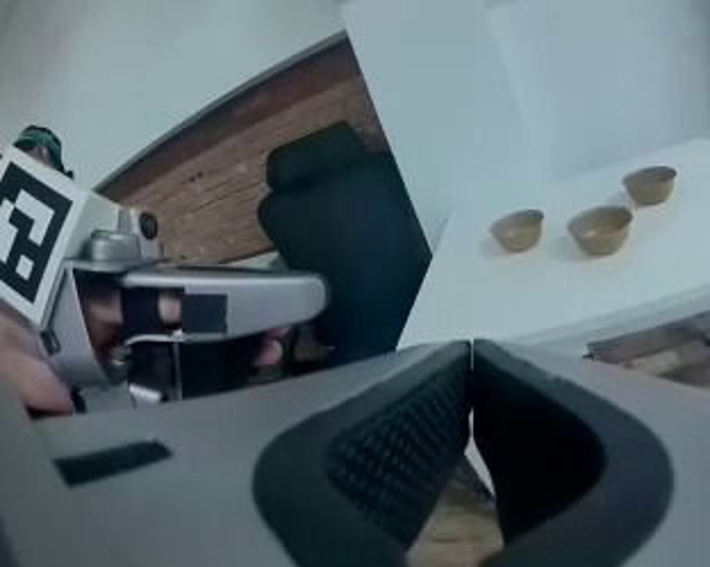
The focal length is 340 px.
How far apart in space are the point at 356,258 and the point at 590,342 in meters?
0.83

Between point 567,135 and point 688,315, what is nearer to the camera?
point 688,315

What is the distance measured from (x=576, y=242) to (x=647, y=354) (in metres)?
0.92

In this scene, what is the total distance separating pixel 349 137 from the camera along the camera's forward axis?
1086 millimetres

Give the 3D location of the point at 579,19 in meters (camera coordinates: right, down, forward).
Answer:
(0.616, -0.748, 0.642)

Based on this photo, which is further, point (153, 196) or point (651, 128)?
point (153, 196)

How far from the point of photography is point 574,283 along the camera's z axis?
0.46m

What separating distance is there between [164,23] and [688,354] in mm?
2390

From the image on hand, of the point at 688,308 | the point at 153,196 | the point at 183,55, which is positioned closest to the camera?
the point at 688,308

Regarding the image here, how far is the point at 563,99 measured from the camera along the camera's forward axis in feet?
2.62

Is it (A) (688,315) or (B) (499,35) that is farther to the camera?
(B) (499,35)

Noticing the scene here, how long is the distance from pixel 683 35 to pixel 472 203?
0.87m

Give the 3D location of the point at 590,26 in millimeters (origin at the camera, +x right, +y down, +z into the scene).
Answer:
(652, -728, 638)

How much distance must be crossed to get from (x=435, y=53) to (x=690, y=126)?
2.838ft

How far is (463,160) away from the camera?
892 mm

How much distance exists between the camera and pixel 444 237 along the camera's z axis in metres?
0.84

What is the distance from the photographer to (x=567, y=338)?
41.5cm

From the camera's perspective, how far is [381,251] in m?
1.14

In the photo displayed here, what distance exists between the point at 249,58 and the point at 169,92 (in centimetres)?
47.3

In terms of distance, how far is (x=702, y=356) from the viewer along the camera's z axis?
83.5 centimetres

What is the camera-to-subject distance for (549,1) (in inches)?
25.67

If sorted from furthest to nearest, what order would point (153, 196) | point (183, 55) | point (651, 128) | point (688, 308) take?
point (153, 196), point (183, 55), point (651, 128), point (688, 308)

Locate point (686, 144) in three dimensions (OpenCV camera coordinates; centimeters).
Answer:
(86.0, -31.9, 57.3)
